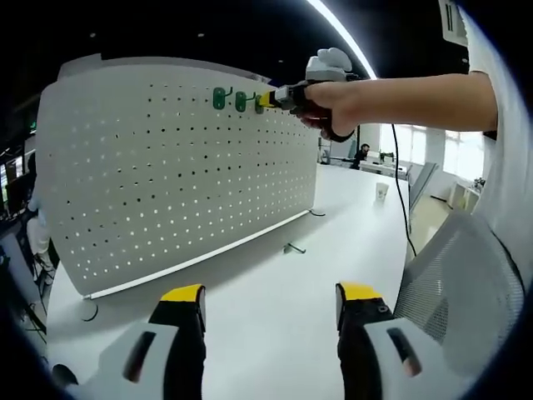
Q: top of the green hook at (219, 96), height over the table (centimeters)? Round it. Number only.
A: 33
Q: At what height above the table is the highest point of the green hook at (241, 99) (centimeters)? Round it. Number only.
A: 33
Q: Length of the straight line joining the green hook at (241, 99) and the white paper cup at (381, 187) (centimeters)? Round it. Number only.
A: 77
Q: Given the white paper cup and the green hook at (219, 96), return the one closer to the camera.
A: green hook
